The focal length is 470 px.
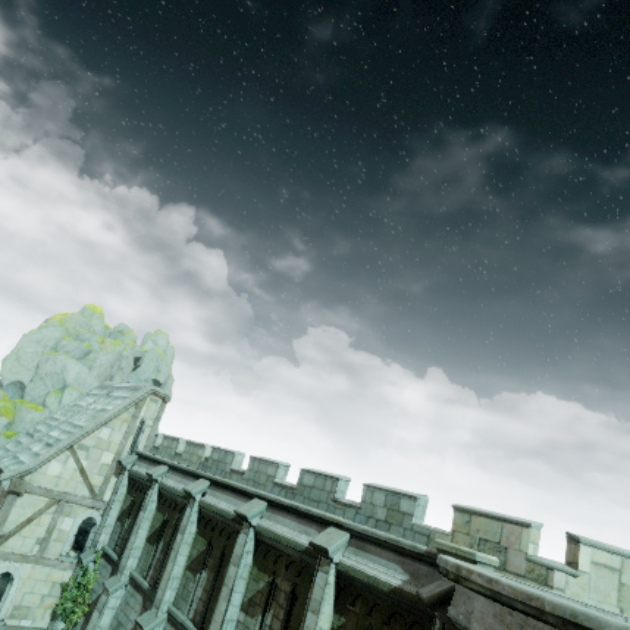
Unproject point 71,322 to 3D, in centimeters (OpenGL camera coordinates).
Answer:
(-2154, -60, -4005)

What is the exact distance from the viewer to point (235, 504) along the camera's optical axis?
51.8 feet

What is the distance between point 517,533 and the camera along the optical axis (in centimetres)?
1274

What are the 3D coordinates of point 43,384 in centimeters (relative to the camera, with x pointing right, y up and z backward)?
(-2142, -537, -3556)

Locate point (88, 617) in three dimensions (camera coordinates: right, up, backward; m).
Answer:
(-9.66, -12.81, -19.19)

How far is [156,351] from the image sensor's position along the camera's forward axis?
57234 mm

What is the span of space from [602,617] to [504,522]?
328 inches

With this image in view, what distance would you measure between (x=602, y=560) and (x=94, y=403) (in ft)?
80.5

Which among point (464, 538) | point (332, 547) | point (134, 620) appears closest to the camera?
point (332, 547)

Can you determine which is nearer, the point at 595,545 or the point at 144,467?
the point at 595,545

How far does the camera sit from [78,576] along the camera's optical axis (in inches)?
809

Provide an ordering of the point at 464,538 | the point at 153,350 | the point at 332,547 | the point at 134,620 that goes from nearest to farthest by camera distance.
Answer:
the point at 332,547 < the point at 464,538 < the point at 134,620 < the point at 153,350

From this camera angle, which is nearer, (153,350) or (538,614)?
(538,614)

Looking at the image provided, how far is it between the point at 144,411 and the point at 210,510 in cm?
965

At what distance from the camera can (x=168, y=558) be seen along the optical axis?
17.4 metres

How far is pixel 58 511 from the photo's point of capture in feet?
68.7

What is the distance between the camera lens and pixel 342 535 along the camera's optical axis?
11.9 meters

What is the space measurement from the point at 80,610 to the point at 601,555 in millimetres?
20376

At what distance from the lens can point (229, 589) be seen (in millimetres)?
13709

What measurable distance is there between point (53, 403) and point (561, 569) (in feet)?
114

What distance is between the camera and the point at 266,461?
21.4 meters

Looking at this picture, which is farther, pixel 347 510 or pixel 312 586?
pixel 347 510

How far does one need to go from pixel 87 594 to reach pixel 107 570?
133 centimetres
